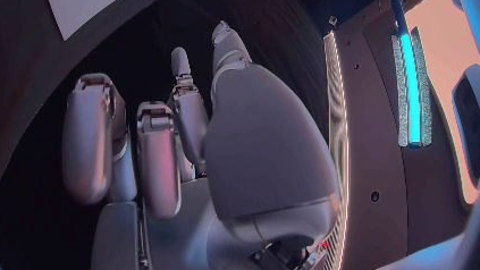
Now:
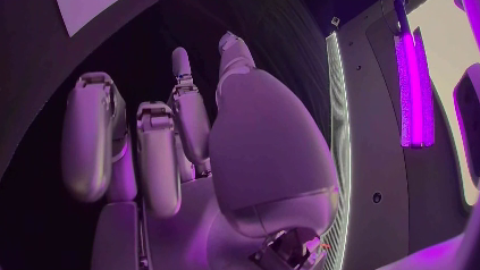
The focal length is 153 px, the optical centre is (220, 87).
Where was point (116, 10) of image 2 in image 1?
[110, 13]
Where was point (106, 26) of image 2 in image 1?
[100, 29]
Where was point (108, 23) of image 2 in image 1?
[103, 25]
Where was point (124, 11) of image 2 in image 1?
[119, 13]
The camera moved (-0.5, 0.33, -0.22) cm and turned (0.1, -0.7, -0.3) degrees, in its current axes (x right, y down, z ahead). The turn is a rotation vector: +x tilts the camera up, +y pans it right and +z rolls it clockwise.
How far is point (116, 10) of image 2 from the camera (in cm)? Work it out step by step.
Match in image 1: (110, 13)
Lens distortion: too large to triangulate
Depth ≈ 22.5 cm
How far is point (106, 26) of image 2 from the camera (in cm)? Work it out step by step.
Match in image 1: (100, 29)
Lens distortion: too large to triangulate
Depth ≈ 22.5 cm
